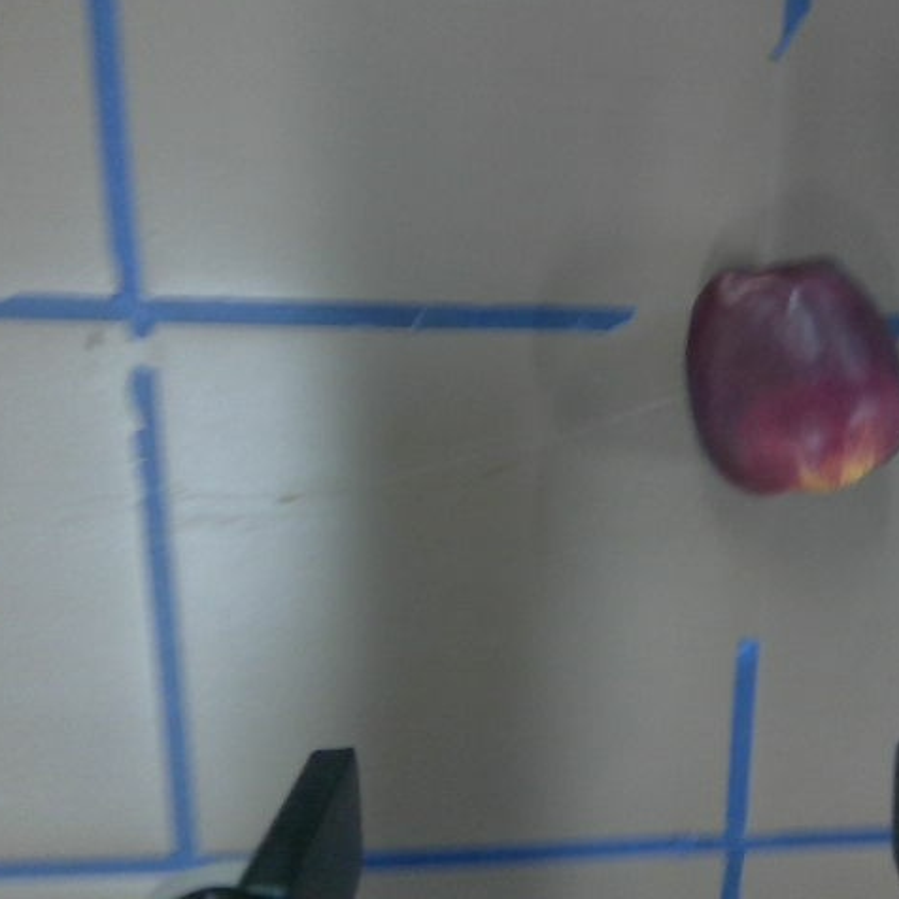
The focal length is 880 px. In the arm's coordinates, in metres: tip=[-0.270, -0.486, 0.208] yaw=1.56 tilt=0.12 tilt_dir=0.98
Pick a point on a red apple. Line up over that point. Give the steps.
Red apple: pixel (794, 356)
Spot straight below the gripper: (536, 504)
Offset right in the image ≈ 0.082 m
Offset up in the image ≈ 0.062 m
Image right, in the arm's axes = (cos(yaw), sin(yaw)) = (cos(1.56), sin(1.56)) = (0.011, 1.000)
Image up, in the arm's axes = (-sin(yaw), cos(yaw)) = (-1.000, 0.011)
Move = offset right × image right + offset up × image up = 0.082 × (0.011, 1.000) + 0.062 × (-1.000, 0.011) = (-0.061, 0.083) m
Goal = tip + move = (-0.270, -0.486) + (-0.061, 0.083) = (-0.331, -0.403) m
Distance to move = √((-0.061)² + 0.083²) = 0.103 m
Already lined up (within 0.02 m)? 0.103 ≥ 0.02, so no
